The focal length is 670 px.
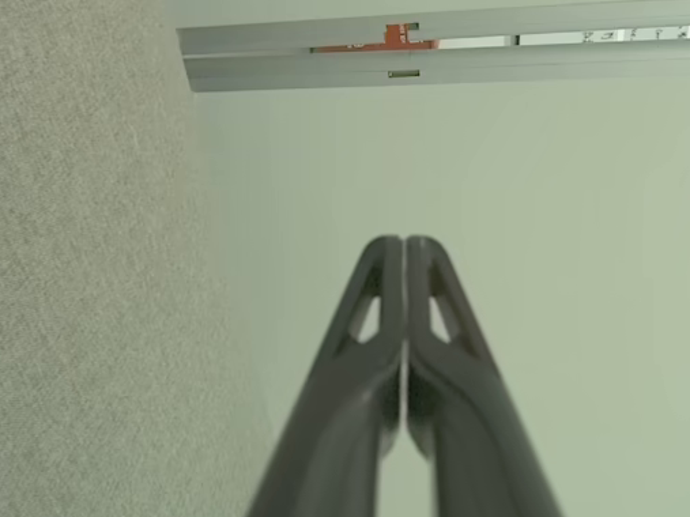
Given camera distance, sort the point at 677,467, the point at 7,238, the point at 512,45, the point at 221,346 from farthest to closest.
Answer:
the point at 677,467
the point at 512,45
the point at 221,346
the point at 7,238

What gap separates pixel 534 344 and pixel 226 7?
0.618 meters

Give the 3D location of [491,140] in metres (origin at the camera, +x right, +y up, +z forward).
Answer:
(0.177, 0.140, 0.769)

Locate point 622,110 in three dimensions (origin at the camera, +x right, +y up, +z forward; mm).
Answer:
(319, 169, 728)

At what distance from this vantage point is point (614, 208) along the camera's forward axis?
2.641 feet

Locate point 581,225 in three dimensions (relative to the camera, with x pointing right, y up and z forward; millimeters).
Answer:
(304, 43, 824)

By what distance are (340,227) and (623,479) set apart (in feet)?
2.252

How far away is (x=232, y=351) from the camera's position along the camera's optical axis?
47.0 centimetres

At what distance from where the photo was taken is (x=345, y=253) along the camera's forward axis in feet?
2.887

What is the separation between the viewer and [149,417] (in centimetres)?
33.2

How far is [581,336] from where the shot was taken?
3.074 ft

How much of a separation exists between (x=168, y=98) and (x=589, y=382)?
2.701 ft

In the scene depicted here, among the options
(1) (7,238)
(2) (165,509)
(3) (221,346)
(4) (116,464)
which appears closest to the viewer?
(1) (7,238)

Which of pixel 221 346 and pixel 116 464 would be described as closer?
pixel 116 464

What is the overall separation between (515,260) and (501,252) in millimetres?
23

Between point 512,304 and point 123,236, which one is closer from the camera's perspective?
point 123,236

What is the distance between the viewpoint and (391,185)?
2.691 feet

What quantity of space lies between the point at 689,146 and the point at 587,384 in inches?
16.07

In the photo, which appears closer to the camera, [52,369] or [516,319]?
[52,369]

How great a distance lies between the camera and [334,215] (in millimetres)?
856

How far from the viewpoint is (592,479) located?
3.693ft

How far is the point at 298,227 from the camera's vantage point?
0.873 metres

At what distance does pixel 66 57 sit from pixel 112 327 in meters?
0.116
